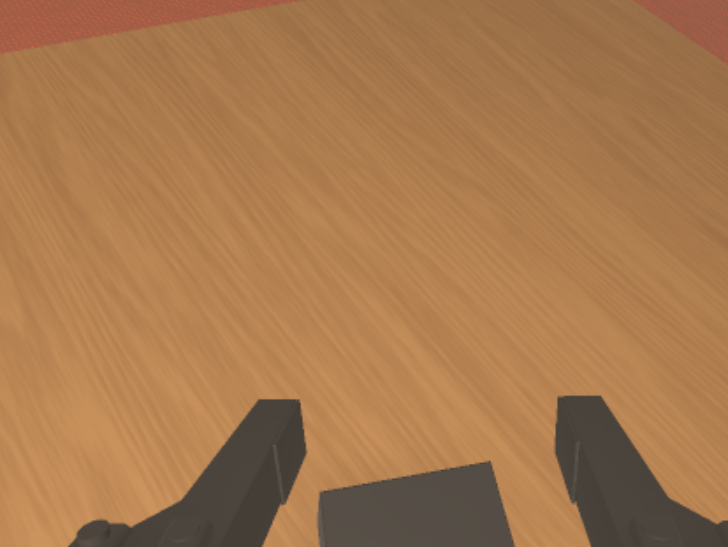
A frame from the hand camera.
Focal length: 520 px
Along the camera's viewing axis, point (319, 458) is 30 centimeters out.
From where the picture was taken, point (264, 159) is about 45 centimeters away.
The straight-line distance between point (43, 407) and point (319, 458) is 15 centimeters.
